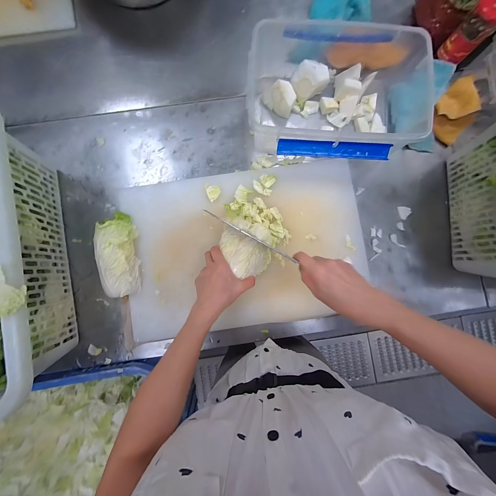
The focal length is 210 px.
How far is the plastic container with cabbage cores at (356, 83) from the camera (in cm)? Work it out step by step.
Edge pixels: (246, 89), (434, 89)
Actual span ≈ 42.3 cm
Apparent span = 434 − 246 = 188 px
Distance from the camera = focal length × actual span / apparent span = 210 × 42.3 / 188 = 47.2 cm
